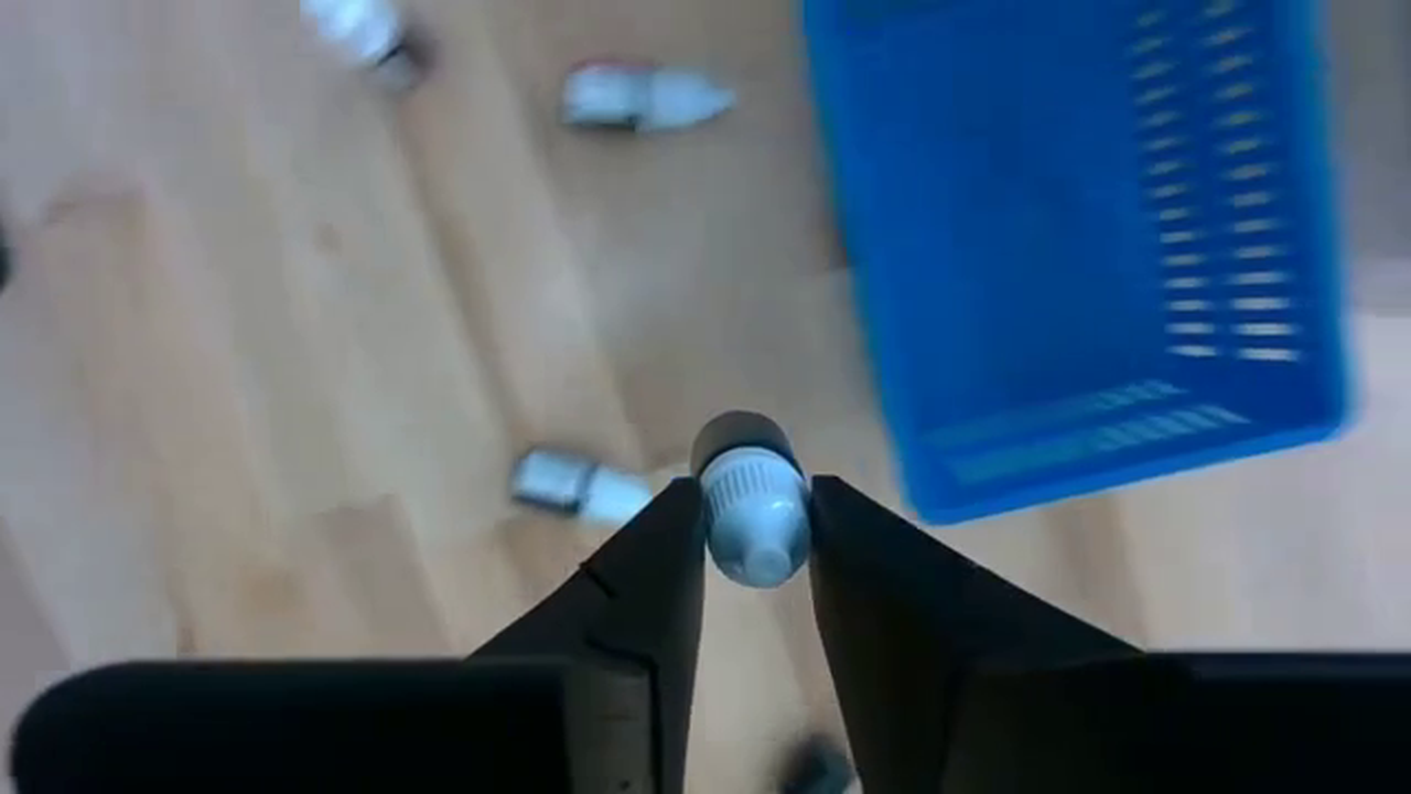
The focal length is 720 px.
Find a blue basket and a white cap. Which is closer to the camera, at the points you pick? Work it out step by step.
Blue basket: at (1081, 144), depth ≈ 22.1 cm
White cap: at (752, 481), depth ≈ 10.1 cm
Comparison: 10.1 < 22.1
Answer: white cap
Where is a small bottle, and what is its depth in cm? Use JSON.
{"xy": [393, 51], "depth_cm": 20.4}
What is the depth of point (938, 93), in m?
0.22
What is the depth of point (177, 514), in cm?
24.7
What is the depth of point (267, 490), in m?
0.24
